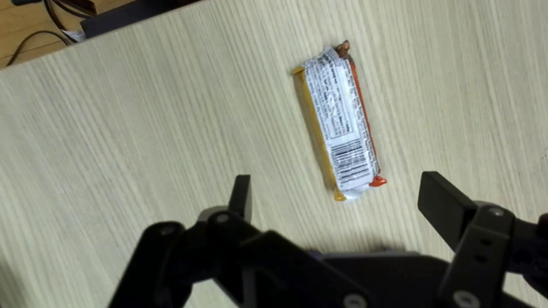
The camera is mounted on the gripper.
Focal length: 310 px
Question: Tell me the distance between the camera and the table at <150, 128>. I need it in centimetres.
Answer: Roughly 25.1 centimeters

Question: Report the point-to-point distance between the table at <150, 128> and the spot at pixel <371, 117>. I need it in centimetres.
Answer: Roughly 18.4 centimeters

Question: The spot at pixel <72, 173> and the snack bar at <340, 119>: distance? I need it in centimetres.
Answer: Roughly 21.8 centimeters

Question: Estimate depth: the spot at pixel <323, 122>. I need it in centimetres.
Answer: Roughly 24.0 centimeters

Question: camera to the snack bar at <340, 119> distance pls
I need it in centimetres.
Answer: Roughly 23.9 centimeters

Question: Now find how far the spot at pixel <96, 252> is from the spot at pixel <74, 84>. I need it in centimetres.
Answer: Roughly 14.2 centimeters

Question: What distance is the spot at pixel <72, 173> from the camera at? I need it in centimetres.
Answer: Roughly 25.3 centimeters

